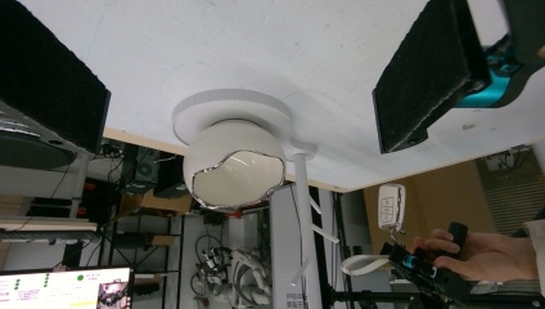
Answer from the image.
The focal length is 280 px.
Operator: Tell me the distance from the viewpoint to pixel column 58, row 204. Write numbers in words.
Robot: One hundred sixty-nine centimetres
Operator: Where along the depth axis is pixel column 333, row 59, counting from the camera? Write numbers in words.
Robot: Twenty-nine centimetres
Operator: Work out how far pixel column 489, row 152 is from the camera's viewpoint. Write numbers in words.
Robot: Fifty-eight centimetres
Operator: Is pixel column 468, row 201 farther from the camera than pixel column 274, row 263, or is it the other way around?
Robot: Pixel column 274, row 263
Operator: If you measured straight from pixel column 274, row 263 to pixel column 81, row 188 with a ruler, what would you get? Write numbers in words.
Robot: One hundred sixty centimetres
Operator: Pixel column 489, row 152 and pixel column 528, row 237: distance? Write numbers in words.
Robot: Twenty-five centimetres
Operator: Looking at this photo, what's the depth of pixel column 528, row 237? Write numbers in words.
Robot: Thirty-nine centimetres
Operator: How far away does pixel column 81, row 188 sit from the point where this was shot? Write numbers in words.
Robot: One hundred forty-five centimetres
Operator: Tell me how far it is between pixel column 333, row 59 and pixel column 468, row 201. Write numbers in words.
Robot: One hundred seventy-four centimetres
